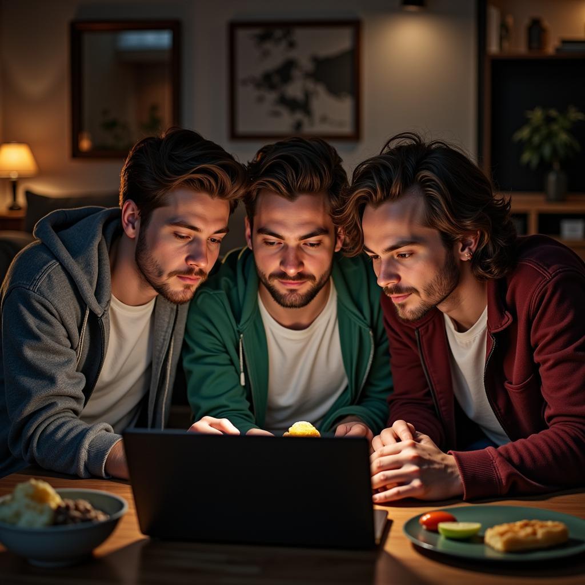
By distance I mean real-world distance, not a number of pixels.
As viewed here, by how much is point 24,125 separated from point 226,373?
180 inches

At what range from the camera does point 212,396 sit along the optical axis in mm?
2014

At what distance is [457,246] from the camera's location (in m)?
1.87

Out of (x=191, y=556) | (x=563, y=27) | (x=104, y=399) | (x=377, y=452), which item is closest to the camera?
(x=191, y=556)

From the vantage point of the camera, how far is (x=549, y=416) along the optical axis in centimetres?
162

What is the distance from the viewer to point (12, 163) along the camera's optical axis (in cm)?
565

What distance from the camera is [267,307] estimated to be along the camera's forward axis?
85.6 inches

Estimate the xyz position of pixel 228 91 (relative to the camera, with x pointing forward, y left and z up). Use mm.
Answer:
(5723, 451, 1425)

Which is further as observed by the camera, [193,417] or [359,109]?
[359,109]

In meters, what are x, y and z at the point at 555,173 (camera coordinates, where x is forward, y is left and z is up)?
(5.25, -1.71, 0.77)

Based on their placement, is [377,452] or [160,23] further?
[160,23]

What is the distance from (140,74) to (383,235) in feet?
14.4

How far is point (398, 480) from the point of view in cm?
139

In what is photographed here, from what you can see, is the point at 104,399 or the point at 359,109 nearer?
the point at 104,399

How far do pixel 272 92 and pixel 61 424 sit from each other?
14.4 ft

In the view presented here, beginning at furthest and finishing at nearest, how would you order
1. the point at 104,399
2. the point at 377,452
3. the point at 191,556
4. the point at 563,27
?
the point at 563,27
the point at 104,399
the point at 377,452
the point at 191,556

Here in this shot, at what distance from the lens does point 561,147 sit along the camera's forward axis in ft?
17.2

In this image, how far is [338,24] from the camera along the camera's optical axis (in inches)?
219

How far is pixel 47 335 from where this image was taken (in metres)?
1.77

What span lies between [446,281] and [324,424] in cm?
52

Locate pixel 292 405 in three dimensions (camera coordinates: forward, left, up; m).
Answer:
(2.17, 0.00, -0.30)

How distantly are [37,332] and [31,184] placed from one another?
4.59 metres

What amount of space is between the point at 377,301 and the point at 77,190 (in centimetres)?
432
